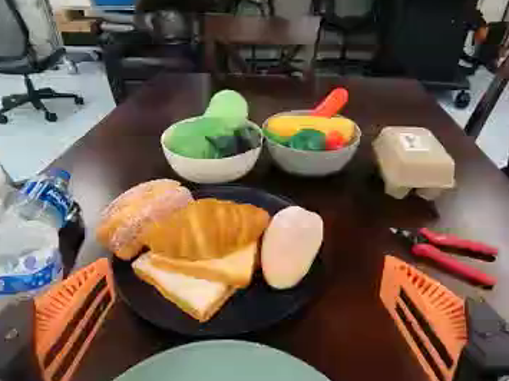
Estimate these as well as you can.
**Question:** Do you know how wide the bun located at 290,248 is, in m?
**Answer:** Maybe 0.062 metres.

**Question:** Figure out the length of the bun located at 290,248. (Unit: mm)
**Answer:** Roughly 98 millimetres at its longest.

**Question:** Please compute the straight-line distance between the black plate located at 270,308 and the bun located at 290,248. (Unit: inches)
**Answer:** Roughly 2.6 inches.

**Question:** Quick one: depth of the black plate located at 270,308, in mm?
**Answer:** I'd say 355 millimetres.

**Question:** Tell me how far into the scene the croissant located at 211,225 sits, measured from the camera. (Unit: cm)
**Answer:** 35.4 centimetres from the camera.

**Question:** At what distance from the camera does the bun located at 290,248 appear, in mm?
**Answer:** It's about 368 millimetres away.

